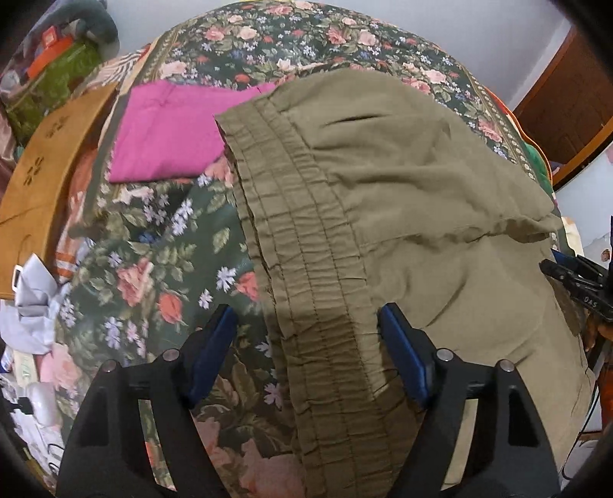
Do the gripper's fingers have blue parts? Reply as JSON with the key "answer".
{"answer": "yes"}
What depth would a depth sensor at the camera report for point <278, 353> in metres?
0.107
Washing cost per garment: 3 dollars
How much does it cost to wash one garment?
3 dollars
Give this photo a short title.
Gripper reaching over a garment
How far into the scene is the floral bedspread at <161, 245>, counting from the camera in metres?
0.144
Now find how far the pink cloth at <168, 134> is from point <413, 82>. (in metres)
0.427
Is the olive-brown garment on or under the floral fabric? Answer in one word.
On
